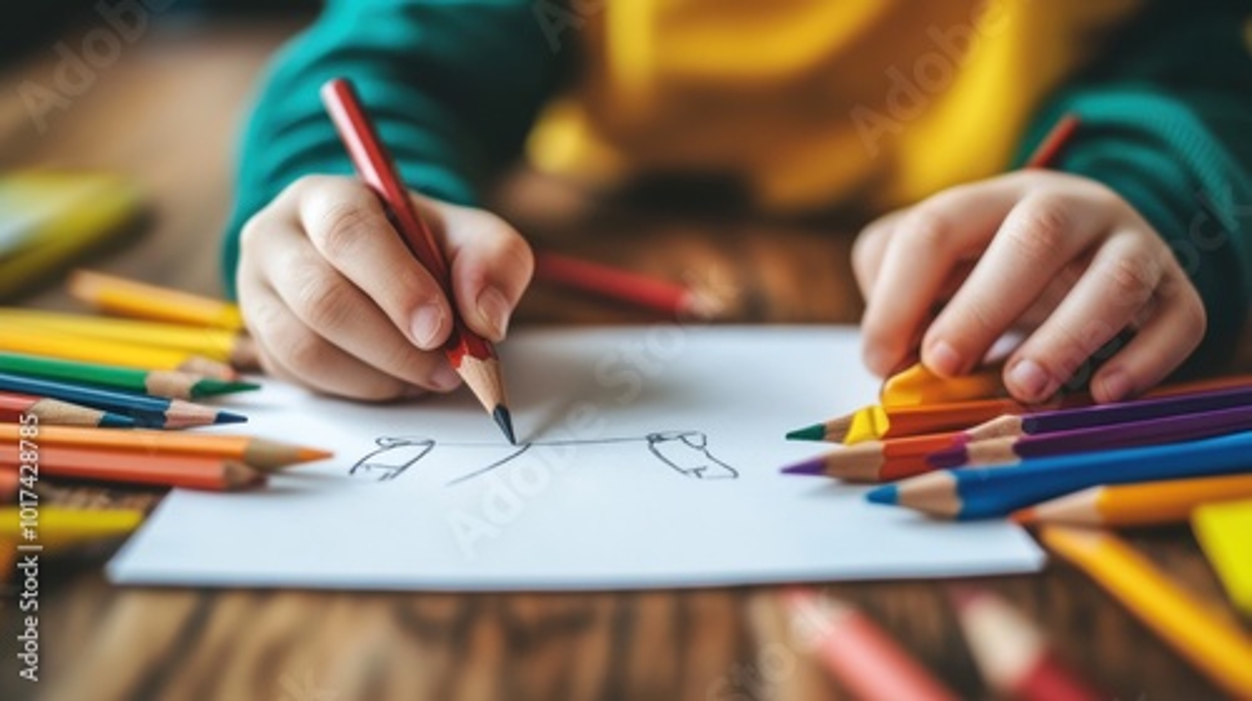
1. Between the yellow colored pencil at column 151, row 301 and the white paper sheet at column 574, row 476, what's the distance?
144 millimeters
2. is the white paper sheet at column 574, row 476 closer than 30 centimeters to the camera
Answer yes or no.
no
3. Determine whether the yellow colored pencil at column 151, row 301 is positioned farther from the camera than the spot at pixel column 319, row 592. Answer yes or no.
yes
